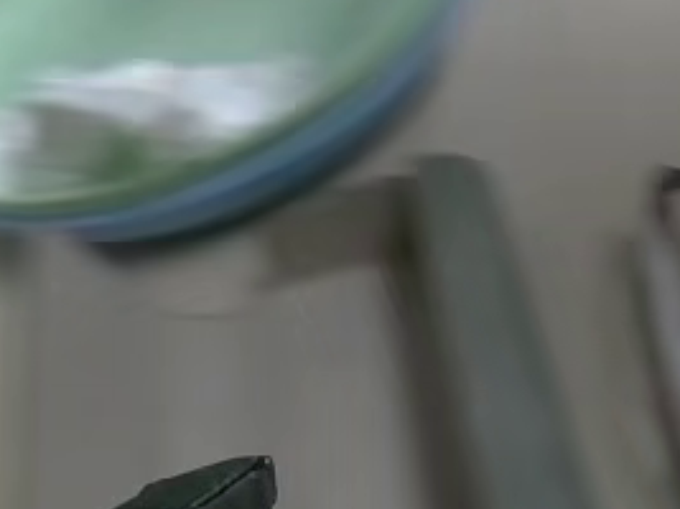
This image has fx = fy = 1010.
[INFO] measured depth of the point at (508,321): 0.213 m
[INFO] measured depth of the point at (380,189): 0.261 m
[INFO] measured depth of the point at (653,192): 0.241 m
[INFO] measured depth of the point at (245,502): 0.095 m
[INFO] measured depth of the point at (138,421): 0.246 m
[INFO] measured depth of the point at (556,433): 0.191 m
